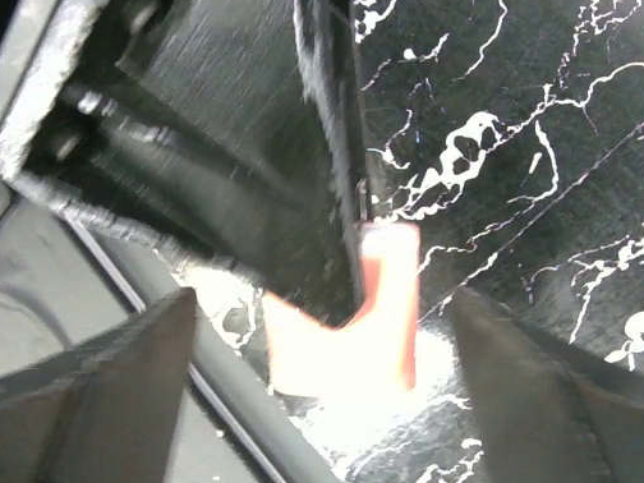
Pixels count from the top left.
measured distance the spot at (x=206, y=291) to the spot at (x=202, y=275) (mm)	11
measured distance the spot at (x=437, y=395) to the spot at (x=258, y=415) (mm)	110
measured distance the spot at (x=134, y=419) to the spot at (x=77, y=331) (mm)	271
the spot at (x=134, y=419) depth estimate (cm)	10
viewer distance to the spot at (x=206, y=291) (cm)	32
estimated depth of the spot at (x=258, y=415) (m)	0.31
